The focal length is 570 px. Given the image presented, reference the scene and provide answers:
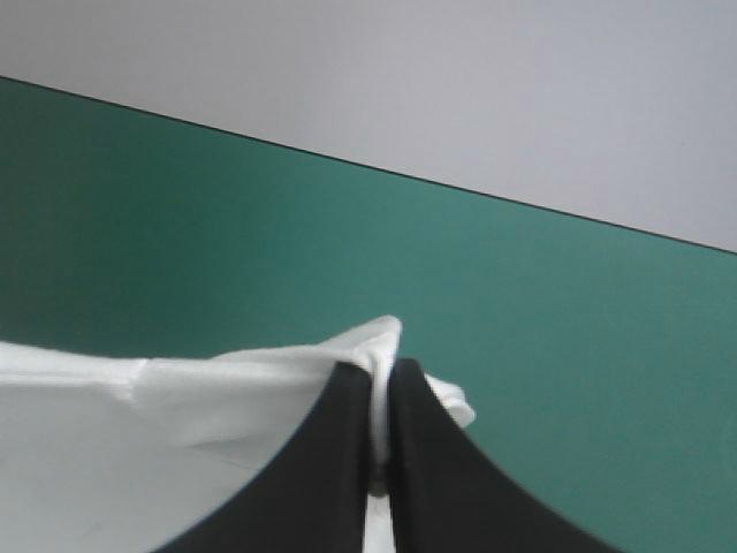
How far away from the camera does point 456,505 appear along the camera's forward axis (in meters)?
0.069

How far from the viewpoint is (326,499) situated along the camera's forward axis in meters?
0.070

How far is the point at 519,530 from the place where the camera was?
0.206 ft

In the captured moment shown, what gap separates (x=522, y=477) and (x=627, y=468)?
5.8 centimetres

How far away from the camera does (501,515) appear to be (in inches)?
2.62

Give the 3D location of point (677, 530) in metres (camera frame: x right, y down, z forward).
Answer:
(0.156, 0.141, 0.288)

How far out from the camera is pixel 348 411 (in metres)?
0.094

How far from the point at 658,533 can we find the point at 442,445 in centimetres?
26.7

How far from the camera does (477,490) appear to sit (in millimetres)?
73

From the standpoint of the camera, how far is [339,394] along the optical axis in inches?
3.96

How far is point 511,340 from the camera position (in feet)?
1.069

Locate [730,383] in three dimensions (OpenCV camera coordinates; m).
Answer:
(0.211, 0.077, 0.333)

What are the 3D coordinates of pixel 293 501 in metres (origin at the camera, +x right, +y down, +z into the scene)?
(-0.009, 0.031, 0.070)

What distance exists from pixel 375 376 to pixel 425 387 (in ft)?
0.035

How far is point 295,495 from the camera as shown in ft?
0.233
